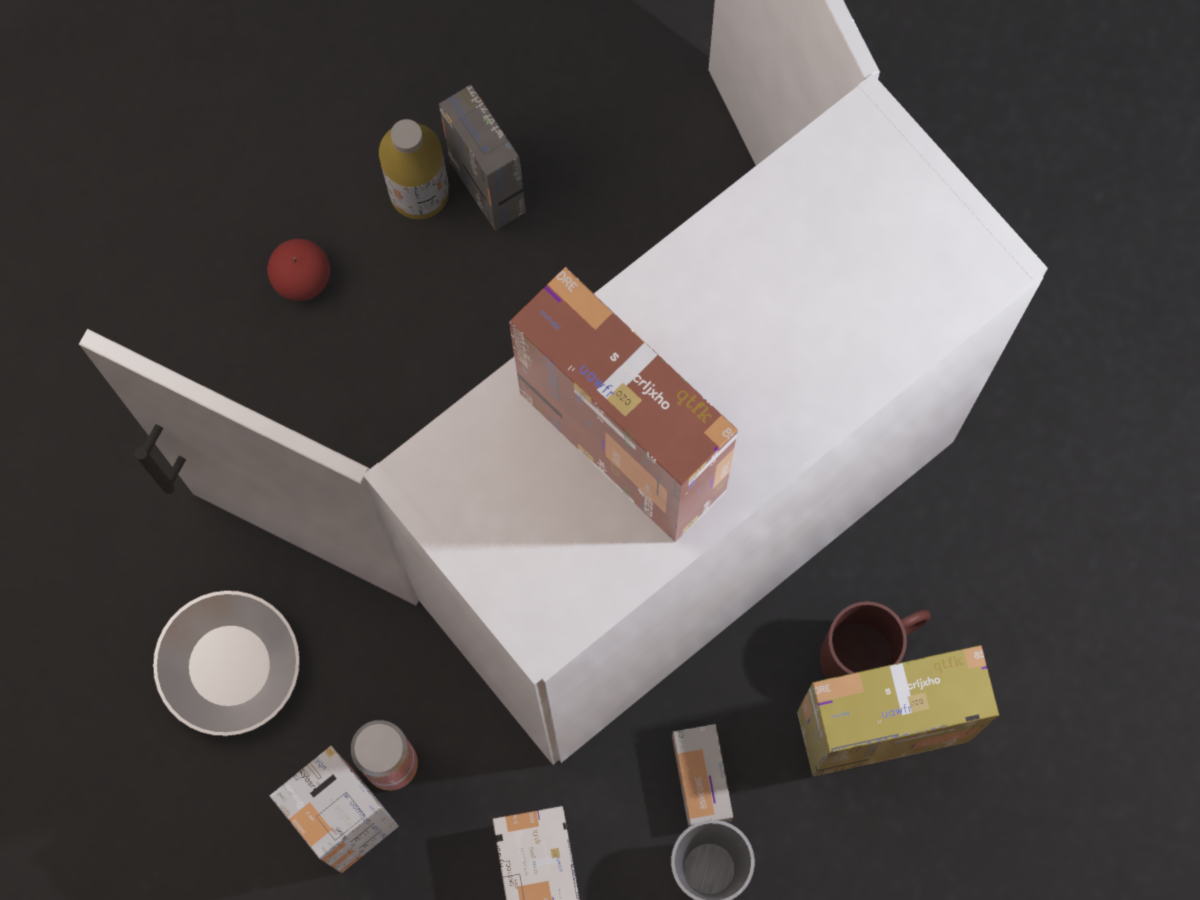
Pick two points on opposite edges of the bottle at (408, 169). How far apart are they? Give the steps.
True span ≈ 6.0 cm
Endpoints: (384, 176), (443, 161)
Apparent span = √((443 − 384)² + (176 − 161)²) = 61 px
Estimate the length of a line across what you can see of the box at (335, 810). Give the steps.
True span ≈ 7.1 cm
Endpoints: (303, 836), (365, 786)
Apparent span = √((365 − 303)² + (836 − 786)²) = 80 px
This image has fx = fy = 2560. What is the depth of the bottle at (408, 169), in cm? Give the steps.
Distance = focal length × true span / apparent span = 2560 × 6.0 / 61 = 251.8 cm
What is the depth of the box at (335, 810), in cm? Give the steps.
Distance = focal length × true span / apparent span = 2560 × 7.1 / 80 = 227.2 cm
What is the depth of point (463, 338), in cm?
261.9
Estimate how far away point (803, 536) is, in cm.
236.4
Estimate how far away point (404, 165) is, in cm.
251.9
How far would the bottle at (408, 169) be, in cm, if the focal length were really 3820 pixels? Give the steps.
Distance = focal length × true span / apparent span = 3820 × 6.0 / 61 = 375.7 cm
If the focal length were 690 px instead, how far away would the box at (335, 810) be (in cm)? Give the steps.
Distance = focal length × true span / apparent span = 690 × 7.1 / 80 = 61.2 cm
